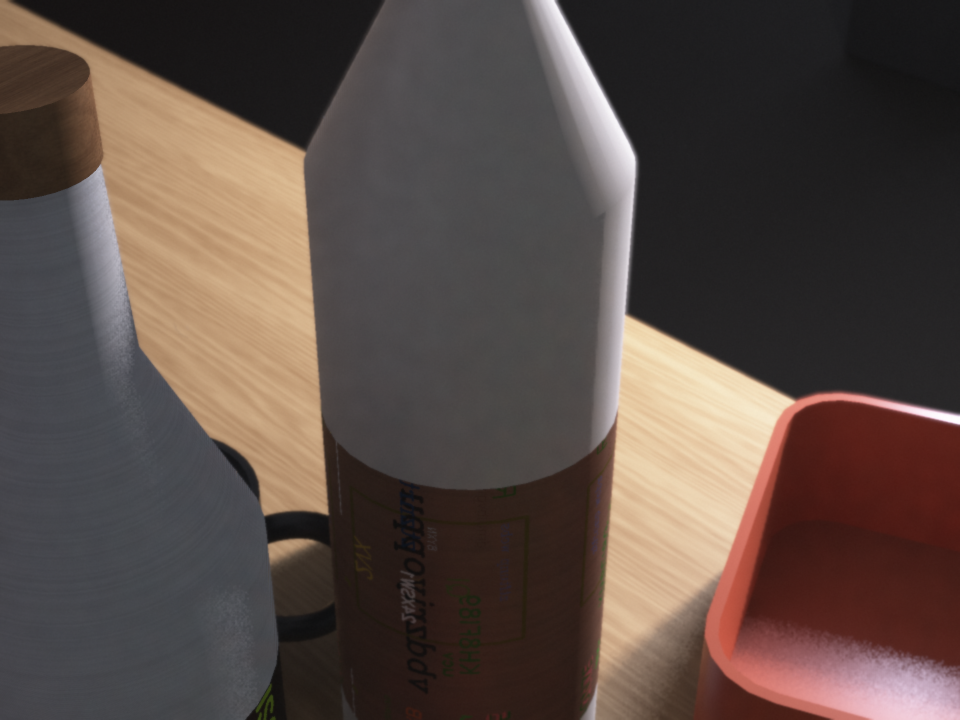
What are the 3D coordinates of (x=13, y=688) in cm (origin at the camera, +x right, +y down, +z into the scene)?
(-9.8, 6.9, 30.7)

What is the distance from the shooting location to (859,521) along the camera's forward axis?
610 millimetres

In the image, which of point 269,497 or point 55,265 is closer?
point 55,265

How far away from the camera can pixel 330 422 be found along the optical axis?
1.360 feet

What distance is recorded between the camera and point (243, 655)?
32.8cm

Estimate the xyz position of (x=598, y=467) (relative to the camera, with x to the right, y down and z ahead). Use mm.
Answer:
(34, 31, 419)

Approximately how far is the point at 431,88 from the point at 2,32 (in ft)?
2.57

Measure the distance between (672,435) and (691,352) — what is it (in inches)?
2.67

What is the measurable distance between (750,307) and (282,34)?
1.25m

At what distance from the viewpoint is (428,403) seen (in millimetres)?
382

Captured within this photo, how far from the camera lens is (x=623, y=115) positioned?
2.60 metres

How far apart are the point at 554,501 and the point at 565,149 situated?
0.10 meters

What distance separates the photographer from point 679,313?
6.818 feet

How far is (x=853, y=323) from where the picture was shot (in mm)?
2059

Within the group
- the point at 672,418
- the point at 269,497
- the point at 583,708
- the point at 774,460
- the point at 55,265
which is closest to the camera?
the point at 55,265

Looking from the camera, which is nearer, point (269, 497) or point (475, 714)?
point (475, 714)

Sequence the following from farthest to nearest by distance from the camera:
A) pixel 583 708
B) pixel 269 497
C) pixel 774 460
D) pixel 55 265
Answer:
pixel 269 497 > pixel 774 460 > pixel 583 708 > pixel 55 265

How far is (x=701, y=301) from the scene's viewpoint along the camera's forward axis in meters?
2.10

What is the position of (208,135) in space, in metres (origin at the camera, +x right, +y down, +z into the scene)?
(-0.169, -0.140, 0.909)

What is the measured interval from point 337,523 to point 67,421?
0.508ft

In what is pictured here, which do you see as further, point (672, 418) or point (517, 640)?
point (672, 418)

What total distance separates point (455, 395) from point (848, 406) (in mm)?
253

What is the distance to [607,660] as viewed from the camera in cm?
55.4
